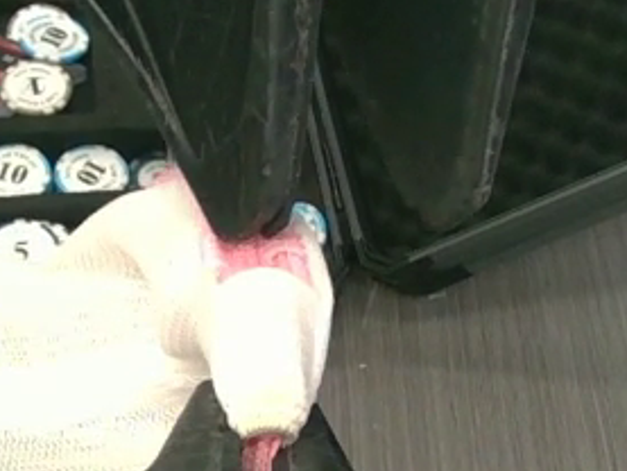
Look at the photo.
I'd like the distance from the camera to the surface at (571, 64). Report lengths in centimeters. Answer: Roughly 52.2 cm.
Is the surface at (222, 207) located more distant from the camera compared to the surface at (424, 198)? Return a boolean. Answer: false
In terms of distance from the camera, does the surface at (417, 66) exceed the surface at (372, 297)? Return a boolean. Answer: false
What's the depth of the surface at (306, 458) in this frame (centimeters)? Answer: Approximately 11.1 cm.
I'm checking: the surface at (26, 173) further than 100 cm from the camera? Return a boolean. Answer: false
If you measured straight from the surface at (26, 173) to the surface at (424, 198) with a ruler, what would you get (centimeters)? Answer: roughly 39.6 cm
